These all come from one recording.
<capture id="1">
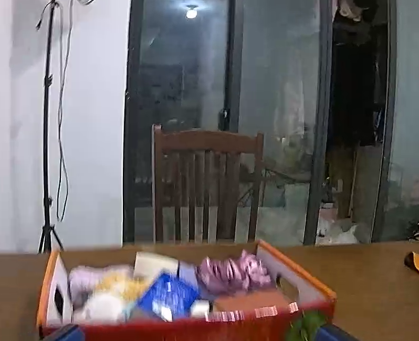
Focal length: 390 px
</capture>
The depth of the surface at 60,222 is 6.4 ft.
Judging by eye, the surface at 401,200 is 8.5 ft from the camera.
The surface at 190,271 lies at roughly 1.7 ft from the camera.
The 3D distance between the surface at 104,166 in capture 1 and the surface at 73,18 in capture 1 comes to 2.6 ft.
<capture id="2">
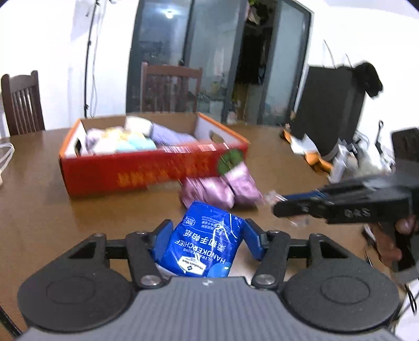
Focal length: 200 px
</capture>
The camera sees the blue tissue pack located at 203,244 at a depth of 0.4 ft.
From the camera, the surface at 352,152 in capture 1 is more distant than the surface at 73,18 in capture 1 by 3.1 ft.
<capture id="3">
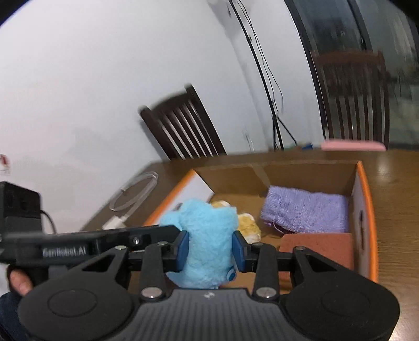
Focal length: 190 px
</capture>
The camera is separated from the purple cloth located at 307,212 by 0.9 ft.
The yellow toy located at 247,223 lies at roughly 0.9 ft from the camera.
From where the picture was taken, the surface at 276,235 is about 0.9 ft away.
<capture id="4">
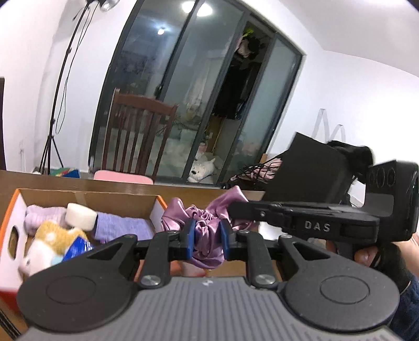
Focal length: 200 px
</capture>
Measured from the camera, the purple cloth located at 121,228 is 1.1 ft away.
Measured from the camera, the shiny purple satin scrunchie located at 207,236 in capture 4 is 0.5 ft away.
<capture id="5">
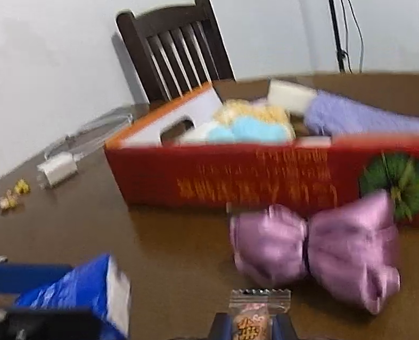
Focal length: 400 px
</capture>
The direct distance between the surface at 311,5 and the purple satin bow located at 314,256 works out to 6.2 ft.
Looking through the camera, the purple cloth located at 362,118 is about 1.3 ft away.
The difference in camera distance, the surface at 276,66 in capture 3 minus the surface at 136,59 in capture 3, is 2.1 ft.
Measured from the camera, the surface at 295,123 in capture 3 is 5.4 ft away.
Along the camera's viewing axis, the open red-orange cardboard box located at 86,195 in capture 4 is 1.1 ft out.
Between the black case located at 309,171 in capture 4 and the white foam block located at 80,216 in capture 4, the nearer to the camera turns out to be the white foam block.
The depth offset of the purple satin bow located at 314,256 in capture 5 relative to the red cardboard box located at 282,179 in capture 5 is -0.3 ft.
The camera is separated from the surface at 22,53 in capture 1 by 5.8 ft.
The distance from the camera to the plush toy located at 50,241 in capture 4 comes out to 0.7 ft.
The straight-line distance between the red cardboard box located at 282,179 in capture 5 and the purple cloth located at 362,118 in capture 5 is 0.5 ft.
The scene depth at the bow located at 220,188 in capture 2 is 0.9 ft.
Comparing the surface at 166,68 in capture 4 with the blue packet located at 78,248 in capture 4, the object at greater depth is the surface at 166,68 in capture 4.
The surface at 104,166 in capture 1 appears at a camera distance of 6.5 ft.
